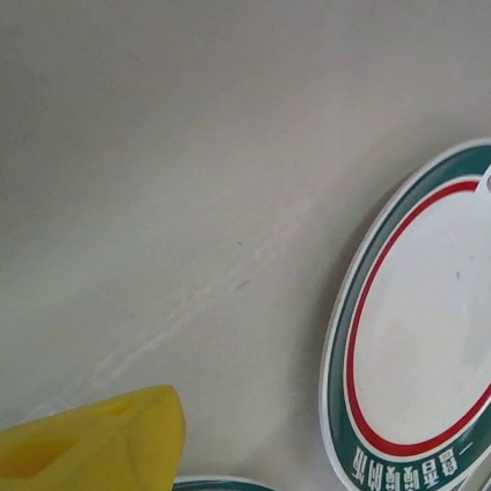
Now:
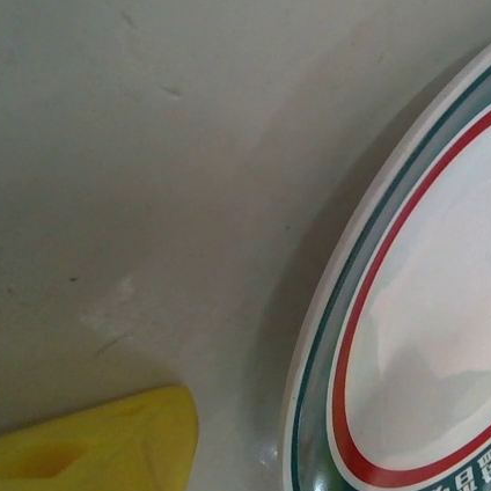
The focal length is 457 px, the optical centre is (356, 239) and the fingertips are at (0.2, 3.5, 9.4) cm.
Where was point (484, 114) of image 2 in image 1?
[433, 193]
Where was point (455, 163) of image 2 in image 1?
[417, 221]
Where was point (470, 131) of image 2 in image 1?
[425, 202]
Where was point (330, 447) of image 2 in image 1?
[346, 406]
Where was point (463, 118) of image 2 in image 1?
[424, 192]
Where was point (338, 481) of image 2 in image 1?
[348, 428]
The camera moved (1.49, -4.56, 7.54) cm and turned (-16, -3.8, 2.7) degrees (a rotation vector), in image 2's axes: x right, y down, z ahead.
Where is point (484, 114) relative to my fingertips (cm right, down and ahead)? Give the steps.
Match in image 1: (433, 193)
Lens distortion: small
Corrected for the turn = (433, 193) rotated by (16, 3.8, -2.7) degrees = (466, 50)
Shift in y = 50 − 114 = -64 px
Pixels from centre = 50 − 239 = -189 px
Depth = (focal length × move down − pixels from centre × move ahead) ÷ shift = (457 × (-4.56) − (-189) × 7.54) ÷ (-64) = (-2083.92 − (-1425.06)) ÷ (-64) = -658.86 ÷ (-64) = 10.3 cm
Right of the camera = (x − centre x) × depth ÷ focal length = (484 − 356) × 10.3 ÷ 457 = 2.9 cm
Down from the camera = (y − centre y) × depth ÷ focal length = (114 − 239) × 10.3 ÷ 457 = -2.8 cm
From the fingertips = (right, down, depth) − fingertips = (2.9, -2.8, 10.3) − (0.2, 3.5, 9.4) = (2.7, -6.3, 0.9) cm
Between the fingers? no
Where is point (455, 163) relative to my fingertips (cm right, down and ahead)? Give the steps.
Match in image 1: (417, 221)
Lens distortion: small
Corrected for the turn = (417, 221) rotated by (16, 3.8, -2.7) degrees = (448, 83)
Shift in y = 83 − 163 = -80 px
Pixels from centre = 83 − 239 = -156 px
Depth = (focal length × move down − pixels from centre × move ahead) ÷ shift = (457 × (-4.56) − (-156) × 7.54) ÷ (-80) = (-2083.92 − (-1176.24)) ÷ (-80) = -907.68 ÷ (-80) = 11.3 cm
Right of the camera = (x − centre x) × depth ÷ focal length = (455 − 356) × 11.3 ÷ 457 = 2.4 cm
Down from the camera = (y − centre y) × depth ÷ focal length = (163 − 239) × 11.3 ÷ 457 = -1.9 cm
From the fingertips = (right, down, depth) − fingertips = (2.4, -1.9, 11.3) − (0.2, 3.5, 9.4) = (2.2, -5.4, 1.9) cm
Between the fingers? no
